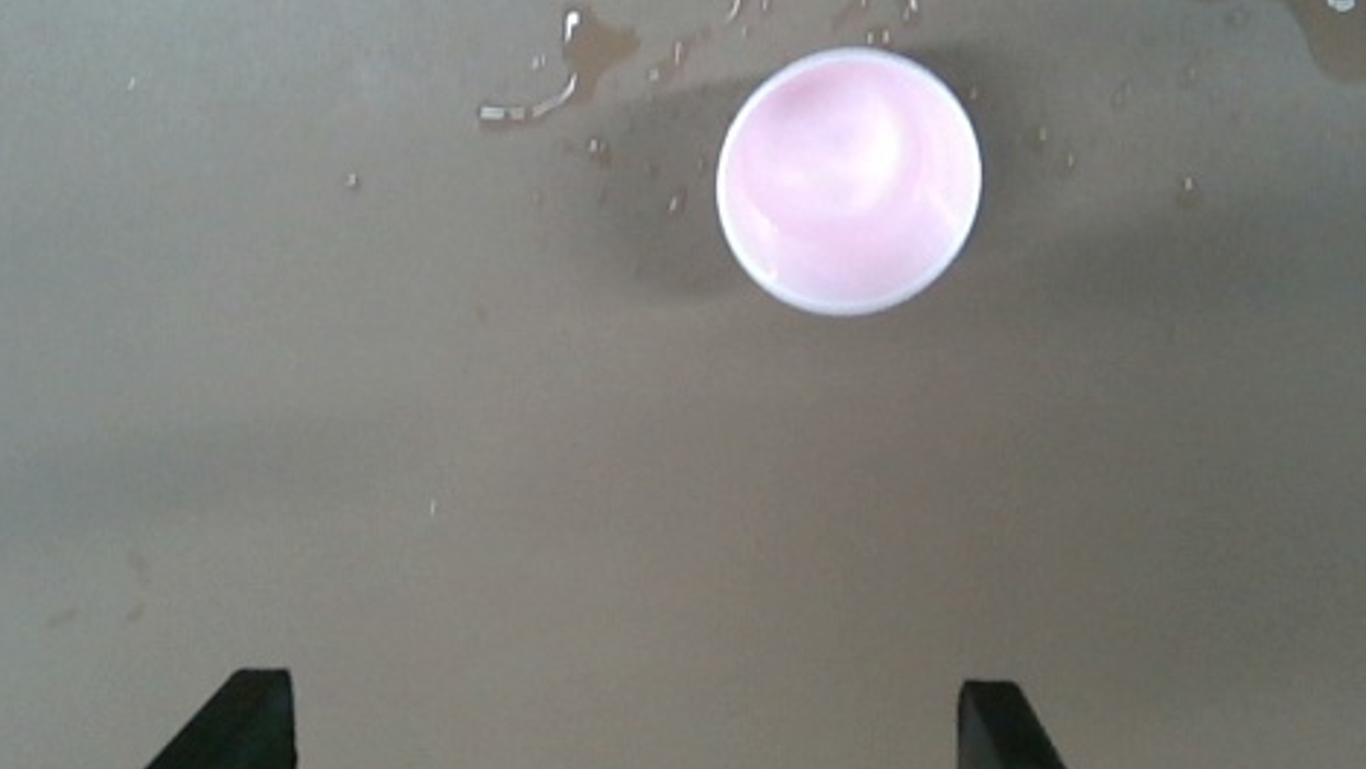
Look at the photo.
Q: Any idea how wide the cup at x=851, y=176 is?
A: About 7.8 cm
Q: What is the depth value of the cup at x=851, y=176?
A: About 37.6 cm
